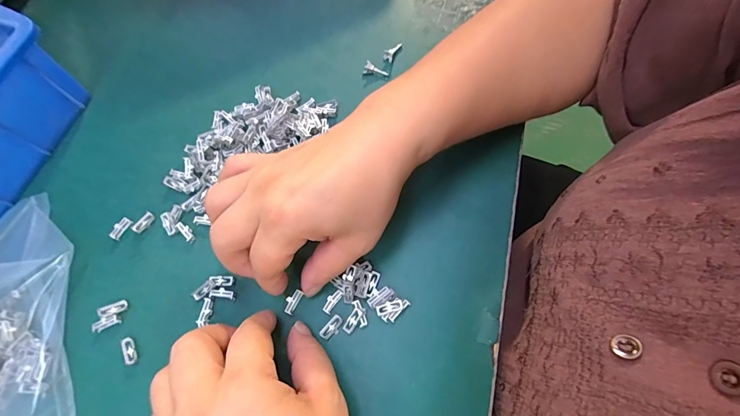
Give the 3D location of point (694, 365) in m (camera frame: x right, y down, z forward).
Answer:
(0.136, 0.066, 0.159)

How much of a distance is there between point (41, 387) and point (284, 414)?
18.3cm

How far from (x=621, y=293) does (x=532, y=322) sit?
56 millimetres

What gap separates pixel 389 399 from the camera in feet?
0.732

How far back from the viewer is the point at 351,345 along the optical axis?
0.767 feet

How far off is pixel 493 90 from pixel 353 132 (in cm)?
8.7

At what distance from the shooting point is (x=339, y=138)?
0.678 feet

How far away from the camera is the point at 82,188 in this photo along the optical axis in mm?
296

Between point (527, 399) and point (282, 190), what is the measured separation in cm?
17.4

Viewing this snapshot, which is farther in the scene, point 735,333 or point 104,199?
point 104,199

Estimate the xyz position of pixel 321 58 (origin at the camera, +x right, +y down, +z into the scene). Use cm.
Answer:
(-4.1, -12.9, 32.7)

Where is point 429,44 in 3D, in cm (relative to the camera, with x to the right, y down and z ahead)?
(5.0, -13.7, 31.8)

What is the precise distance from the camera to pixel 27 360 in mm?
244

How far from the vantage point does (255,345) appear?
7.37 inches

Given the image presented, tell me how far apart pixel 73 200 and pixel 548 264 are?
1.132 ft

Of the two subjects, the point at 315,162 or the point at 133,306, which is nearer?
the point at 315,162

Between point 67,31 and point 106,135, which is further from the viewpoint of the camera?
point 67,31

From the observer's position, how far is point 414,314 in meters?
0.239

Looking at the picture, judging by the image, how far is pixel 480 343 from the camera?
0.756ft

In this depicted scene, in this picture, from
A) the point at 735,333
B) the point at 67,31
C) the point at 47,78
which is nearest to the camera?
the point at 735,333

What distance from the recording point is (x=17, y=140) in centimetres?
28.3

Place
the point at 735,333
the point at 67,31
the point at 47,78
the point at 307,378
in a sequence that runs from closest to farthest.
the point at 735,333, the point at 307,378, the point at 47,78, the point at 67,31

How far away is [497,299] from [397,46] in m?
0.217
